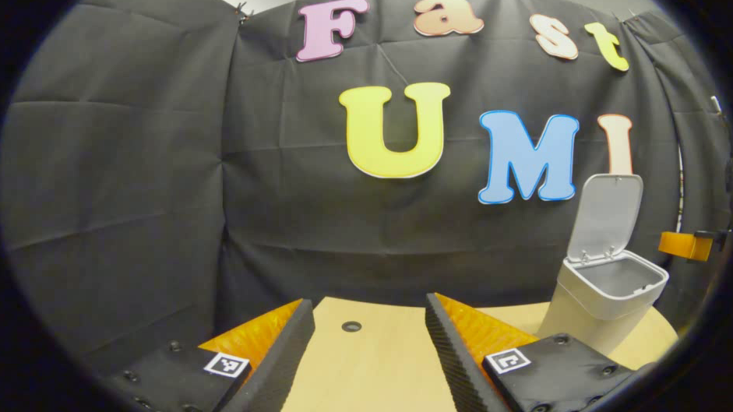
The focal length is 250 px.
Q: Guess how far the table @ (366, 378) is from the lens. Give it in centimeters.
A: 44.3
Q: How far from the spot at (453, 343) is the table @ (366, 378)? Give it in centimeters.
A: 51.9
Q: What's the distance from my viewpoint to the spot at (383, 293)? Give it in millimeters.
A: 839
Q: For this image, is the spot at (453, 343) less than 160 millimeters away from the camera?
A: Yes
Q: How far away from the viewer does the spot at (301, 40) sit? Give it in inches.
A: 28.5
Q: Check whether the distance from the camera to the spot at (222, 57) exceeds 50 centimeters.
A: Yes
